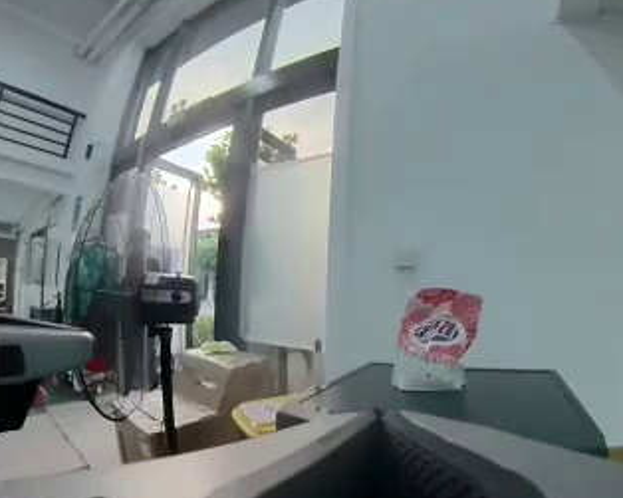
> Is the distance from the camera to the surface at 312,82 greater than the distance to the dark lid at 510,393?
yes
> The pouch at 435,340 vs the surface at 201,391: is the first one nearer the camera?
yes
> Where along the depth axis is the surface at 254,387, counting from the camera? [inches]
around 66.7 inches
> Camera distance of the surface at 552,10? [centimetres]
around 99.0 centimetres
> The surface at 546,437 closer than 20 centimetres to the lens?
no
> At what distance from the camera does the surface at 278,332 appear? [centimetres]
around 206.8 centimetres
